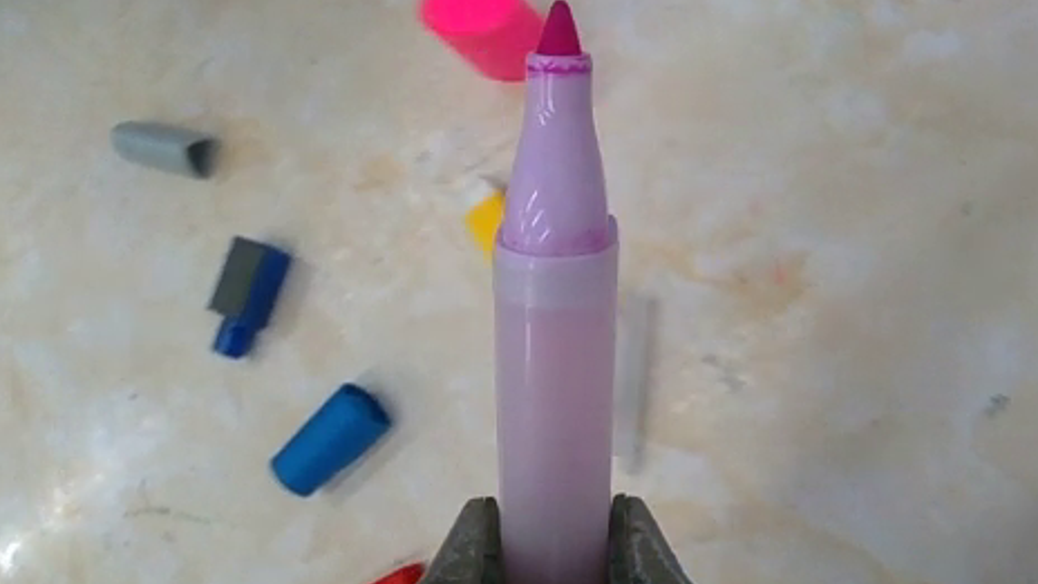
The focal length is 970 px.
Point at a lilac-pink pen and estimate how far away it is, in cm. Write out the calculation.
Position in the image: (553, 258)
Endpoints: (497, 393), (611, 393)
Span in the image = 611 - 497 = 114 px
True span: about 1.3 cm
Distance from the camera = focal length * true span / span in the image = 970 * 1.3 / 114 = 11.1 cm
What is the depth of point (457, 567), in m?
0.111
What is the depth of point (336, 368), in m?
0.268
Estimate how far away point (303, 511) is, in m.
0.270
